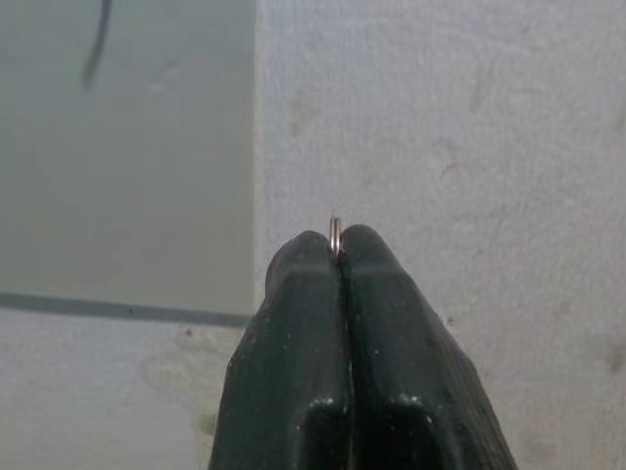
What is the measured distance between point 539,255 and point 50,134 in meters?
0.225

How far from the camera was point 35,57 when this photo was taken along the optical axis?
19.6 cm

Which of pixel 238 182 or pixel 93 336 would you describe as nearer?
pixel 238 182

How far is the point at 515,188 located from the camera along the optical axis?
0.647 feet

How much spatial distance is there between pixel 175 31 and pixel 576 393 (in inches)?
9.53

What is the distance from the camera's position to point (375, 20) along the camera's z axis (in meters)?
0.182

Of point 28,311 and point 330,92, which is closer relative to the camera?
point 330,92

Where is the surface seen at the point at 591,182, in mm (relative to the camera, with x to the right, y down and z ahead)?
(114, -22, 193)

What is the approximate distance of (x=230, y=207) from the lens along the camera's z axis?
21.2 cm

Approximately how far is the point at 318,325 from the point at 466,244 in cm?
15.6

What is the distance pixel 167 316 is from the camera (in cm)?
23.5

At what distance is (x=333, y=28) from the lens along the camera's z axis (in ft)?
0.607

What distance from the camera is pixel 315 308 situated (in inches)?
2.69

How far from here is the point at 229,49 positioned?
19.0 centimetres

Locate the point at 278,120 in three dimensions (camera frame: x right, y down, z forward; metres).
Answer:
(-0.015, -0.049, 0.198)

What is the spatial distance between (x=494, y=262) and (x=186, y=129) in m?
0.147

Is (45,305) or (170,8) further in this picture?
(45,305)
